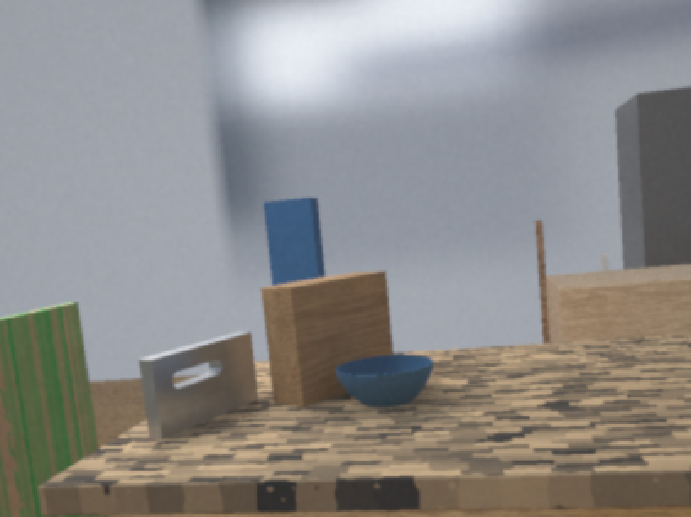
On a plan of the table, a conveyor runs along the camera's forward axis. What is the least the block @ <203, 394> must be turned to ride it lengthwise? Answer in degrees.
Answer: 31°.
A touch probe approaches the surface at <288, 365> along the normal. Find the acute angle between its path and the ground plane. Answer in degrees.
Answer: 0°.
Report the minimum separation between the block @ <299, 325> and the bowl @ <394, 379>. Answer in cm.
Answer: 1.7cm.
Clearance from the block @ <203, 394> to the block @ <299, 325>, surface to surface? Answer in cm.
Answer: 3.0cm.
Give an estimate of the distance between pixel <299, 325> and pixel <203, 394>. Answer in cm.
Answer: 14.0cm.
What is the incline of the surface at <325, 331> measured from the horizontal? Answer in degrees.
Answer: 90°.
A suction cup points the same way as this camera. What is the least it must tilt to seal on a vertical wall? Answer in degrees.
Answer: 3°.
